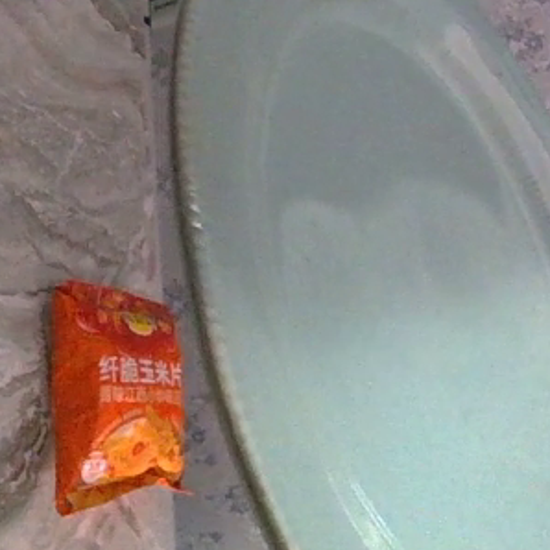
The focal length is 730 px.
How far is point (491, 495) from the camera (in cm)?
17.5
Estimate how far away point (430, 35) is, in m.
0.22
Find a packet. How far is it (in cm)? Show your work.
Location: (119, 414)
Edge pixels: (112, 288), (121, 495)
Span in pixels = √((121 - 112)² + (495 - 288)²) = 207 px
Physical span ≈ 13.3 cm
Distance from the camera = focal length × physical span / span in pixels = 730 × 13.3 / 207 = 46.9 cm
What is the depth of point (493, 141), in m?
0.24
